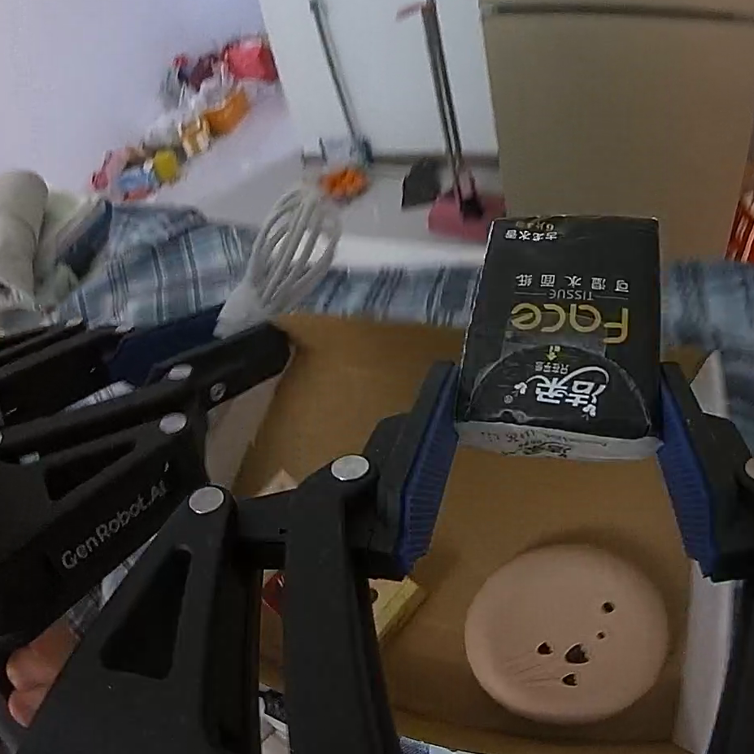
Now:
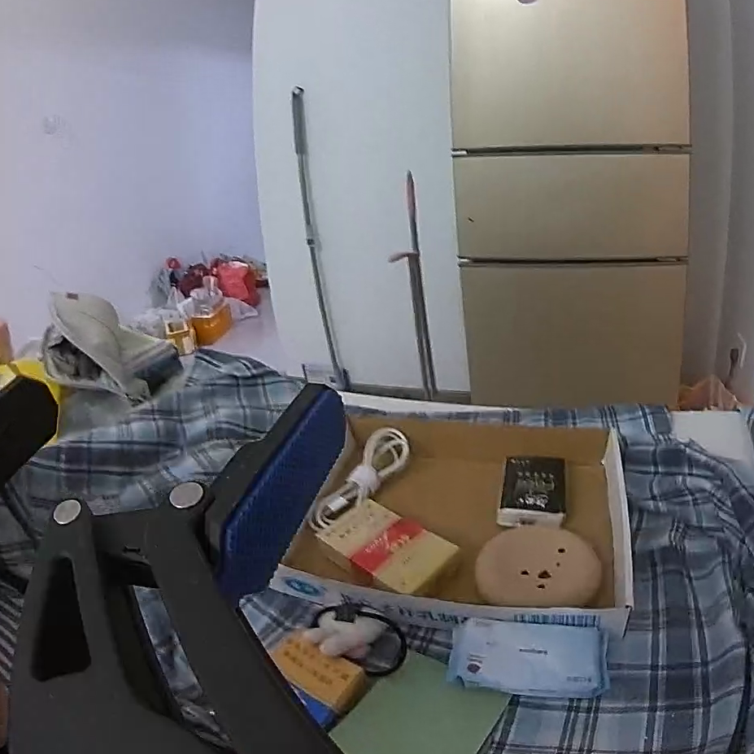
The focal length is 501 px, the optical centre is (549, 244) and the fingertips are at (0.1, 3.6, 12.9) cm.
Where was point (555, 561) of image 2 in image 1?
[597, 630]
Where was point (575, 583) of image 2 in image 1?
[630, 668]
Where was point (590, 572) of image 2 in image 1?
[652, 648]
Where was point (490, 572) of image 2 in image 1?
[484, 643]
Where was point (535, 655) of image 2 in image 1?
out of view
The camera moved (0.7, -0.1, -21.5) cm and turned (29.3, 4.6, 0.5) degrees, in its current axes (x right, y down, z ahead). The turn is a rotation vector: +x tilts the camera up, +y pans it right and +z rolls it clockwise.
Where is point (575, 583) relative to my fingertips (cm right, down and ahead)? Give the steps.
Match in image 1: (630, 668)
Lens distortion: too large to triangulate
Estimated depth ~ 25.9 cm
Right of the camera ~ 1.6 cm
Down from the camera ~ 21.0 cm
Offset = (right, down, depth) - fingertips = (1.6, 21.0, 25.9) - (0.1, 3.6, 12.9) = (1.5, 17.4, 13.0) cm
If I closed now, would that point be between the fingertips? no
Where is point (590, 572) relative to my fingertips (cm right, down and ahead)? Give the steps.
Match in image 1: (652, 648)
Lens distortion: too large to triangulate
Estimated depth ~ 26.8 cm
Right of the camera ~ 2.5 cm
Down from the camera ~ 20.8 cm
Offset = (right, down, depth) - fingertips = (2.5, 20.8, 26.8) - (0.1, 3.6, 12.9) = (2.4, 17.2, 13.9) cm
If I closed now, would that point be between the fingertips? no
